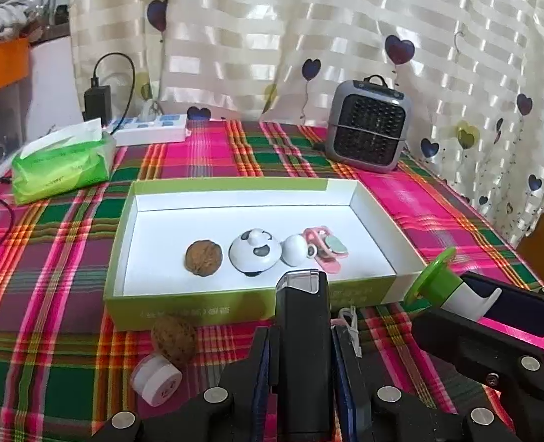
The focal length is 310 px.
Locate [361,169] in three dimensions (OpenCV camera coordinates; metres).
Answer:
(0.136, -0.082, 0.456)

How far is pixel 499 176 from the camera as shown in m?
0.76

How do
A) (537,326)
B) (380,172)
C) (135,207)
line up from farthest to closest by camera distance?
(380,172) → (135,207) → (537,326)

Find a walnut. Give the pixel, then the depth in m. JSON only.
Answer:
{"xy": [172, 341], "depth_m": 0.159}

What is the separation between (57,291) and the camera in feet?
0.66

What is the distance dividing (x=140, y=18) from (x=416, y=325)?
0.56m

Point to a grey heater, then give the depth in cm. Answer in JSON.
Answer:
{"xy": [368, 125], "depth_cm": 41.8}

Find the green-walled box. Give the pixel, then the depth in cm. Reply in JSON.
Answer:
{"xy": [181, 310], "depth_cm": 18.1}

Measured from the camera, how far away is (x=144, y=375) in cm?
13.8

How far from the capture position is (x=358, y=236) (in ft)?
1.01

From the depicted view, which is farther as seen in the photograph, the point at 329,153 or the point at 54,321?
the point at 329,153

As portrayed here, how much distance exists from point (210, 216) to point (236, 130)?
0.28 meters

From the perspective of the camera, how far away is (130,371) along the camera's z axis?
162 mm

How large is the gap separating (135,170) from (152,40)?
267 millimetres

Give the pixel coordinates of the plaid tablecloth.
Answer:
[26, 367]

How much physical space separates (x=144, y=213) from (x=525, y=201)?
95.9 centimetres

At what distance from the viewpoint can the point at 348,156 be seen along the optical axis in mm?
447

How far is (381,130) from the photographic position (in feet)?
1.37

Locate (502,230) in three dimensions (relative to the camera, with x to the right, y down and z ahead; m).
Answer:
(0.737, 0.010, 0.784)

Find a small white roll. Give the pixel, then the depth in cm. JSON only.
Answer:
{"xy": [155, 380], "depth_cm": 13.8}

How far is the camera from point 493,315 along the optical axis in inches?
4.21

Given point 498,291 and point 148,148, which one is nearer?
point 498,291
